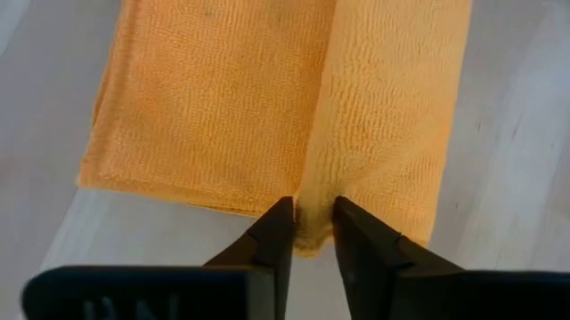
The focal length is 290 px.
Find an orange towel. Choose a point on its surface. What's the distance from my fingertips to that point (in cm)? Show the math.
Where the fingertips would meet: pixel (314, 212), depth ≈ 11.0 cm
Orange towel: pixel (273, 99), depth ≈ 13.7 cm
Forward = object depth - fingertip depth = 13.7 - 11.0 = 2.7 cm
Right of the fingertips ≈ -1.7 cm
Down from the fingertips ≈ -4.9 cm
Total distance = sqrt(forward^2 + right^2 + down^2) = sqrt(2.7^2 + (-1.7)^2 + (-4.9)^2) = 5.8 cm
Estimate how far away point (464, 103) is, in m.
0.16
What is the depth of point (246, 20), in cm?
13.6
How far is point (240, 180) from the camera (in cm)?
13.1
